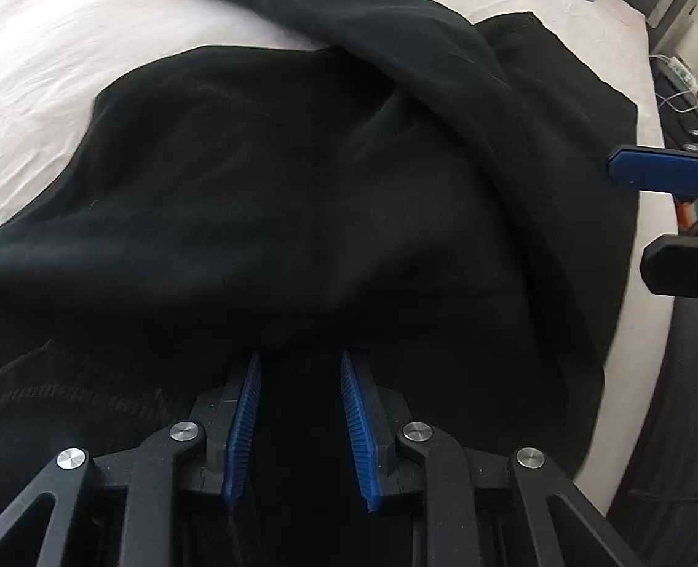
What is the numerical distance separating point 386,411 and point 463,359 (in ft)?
0.195

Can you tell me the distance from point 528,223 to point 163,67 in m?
0.164

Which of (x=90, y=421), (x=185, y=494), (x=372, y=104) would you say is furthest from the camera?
(x=372, y=104)

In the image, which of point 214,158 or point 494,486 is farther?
point 214,158

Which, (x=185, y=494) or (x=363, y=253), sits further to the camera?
(x=363, y=253)

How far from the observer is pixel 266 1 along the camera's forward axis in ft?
0.589

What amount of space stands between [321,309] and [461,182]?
0.253 ft

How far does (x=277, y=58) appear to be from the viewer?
0.149 metres

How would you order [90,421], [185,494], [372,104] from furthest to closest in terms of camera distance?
[372,104]
[90,421]
[185,494]

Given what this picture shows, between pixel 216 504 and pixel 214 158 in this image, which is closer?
pixel 216 504

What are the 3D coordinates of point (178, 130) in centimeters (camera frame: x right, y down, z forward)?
(-6.3, -5.7, 12.5)

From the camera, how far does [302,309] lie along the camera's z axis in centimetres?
11.6

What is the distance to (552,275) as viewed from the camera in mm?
148

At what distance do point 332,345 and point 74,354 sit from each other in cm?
8.9

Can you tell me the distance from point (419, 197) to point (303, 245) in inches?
1.92

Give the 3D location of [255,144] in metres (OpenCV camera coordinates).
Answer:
(-0.033, -0.051, 0.131)

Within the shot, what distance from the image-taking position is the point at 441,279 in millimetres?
133

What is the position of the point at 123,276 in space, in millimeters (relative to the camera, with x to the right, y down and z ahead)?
(-67, -1, 99)

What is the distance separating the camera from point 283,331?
11.8cm

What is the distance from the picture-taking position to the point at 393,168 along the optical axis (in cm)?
14.5

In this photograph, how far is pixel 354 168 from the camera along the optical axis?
14.3cm

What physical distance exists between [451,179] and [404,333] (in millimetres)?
63

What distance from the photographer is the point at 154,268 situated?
103 mm
